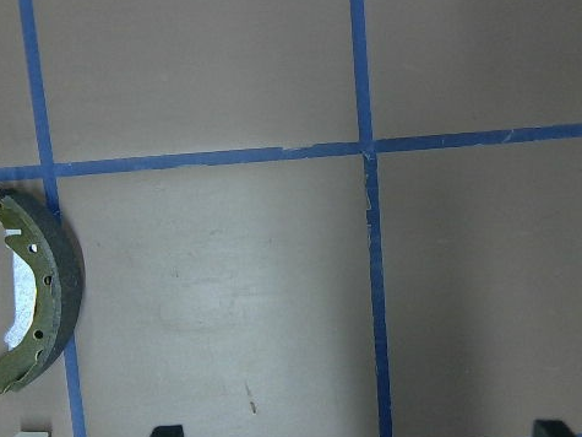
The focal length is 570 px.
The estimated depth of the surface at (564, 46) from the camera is 40.7 cm.
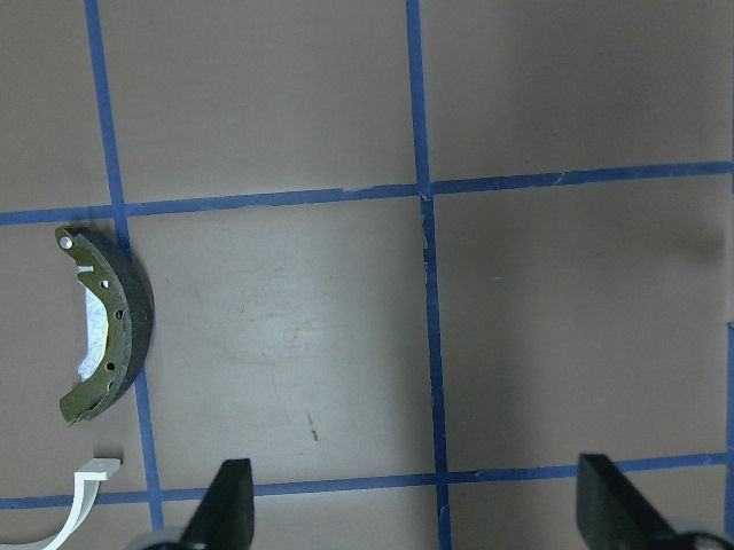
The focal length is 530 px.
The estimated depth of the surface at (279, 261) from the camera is 42.1 cm.
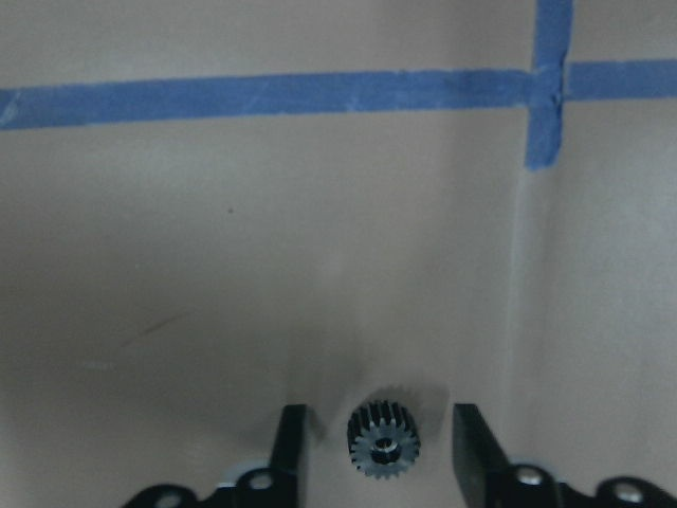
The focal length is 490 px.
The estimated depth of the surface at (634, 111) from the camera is 13.4 cm.
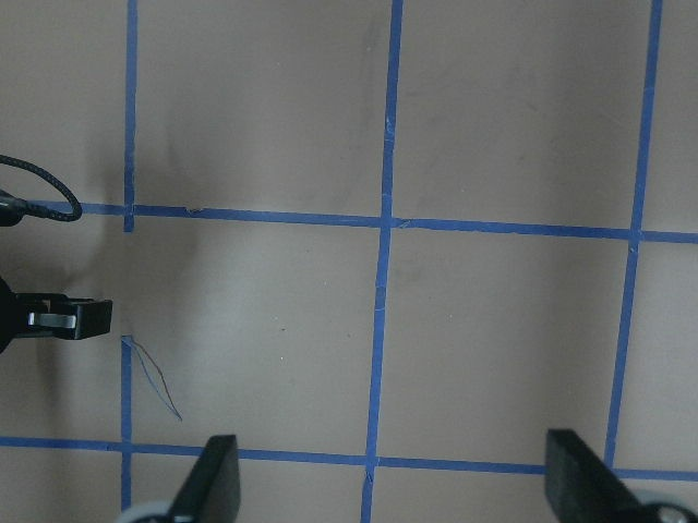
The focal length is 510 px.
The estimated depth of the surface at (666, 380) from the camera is 50.1 cm.
